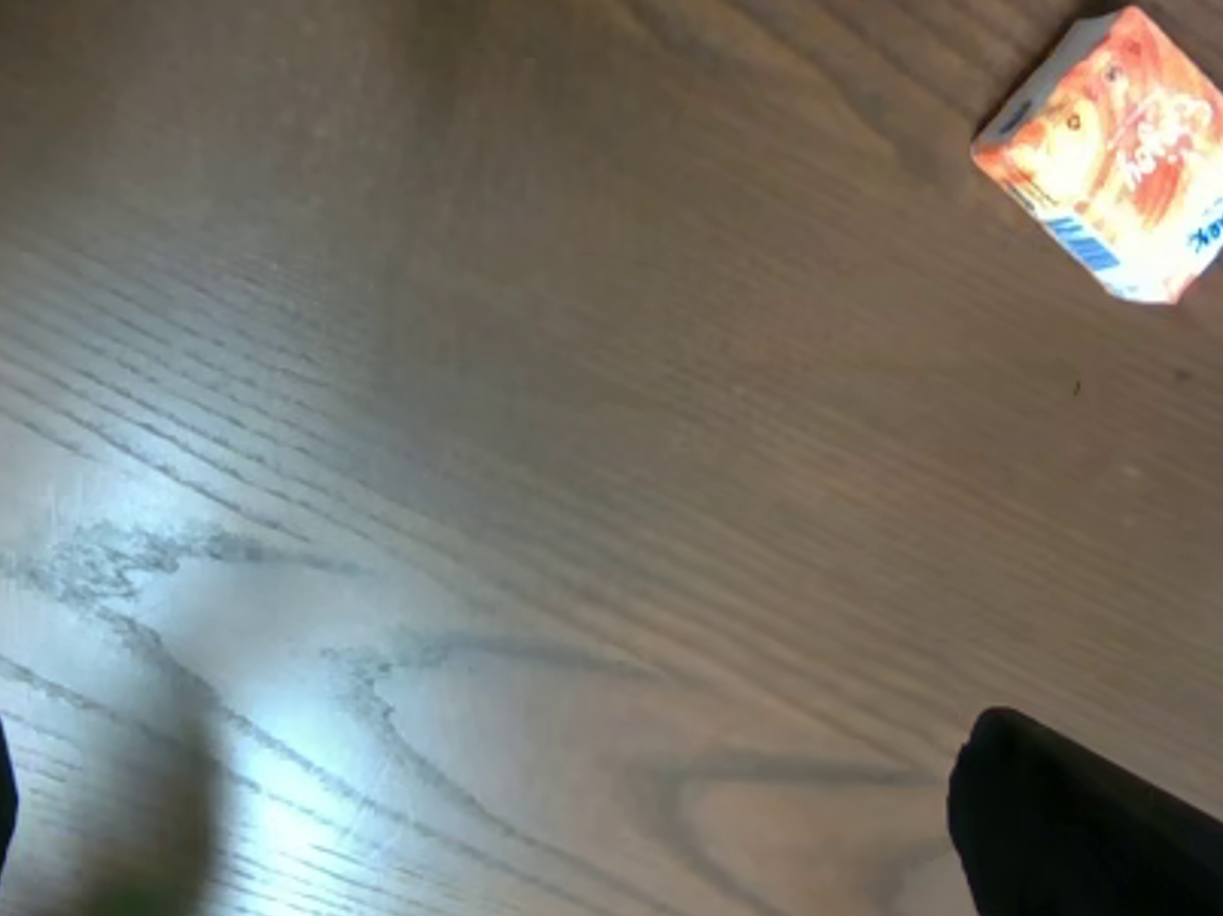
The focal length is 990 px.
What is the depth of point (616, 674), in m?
0.329
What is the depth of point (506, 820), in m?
0.337
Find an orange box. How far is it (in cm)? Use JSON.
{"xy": [1130, 156], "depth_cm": 27.9}
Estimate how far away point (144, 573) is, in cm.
30.2
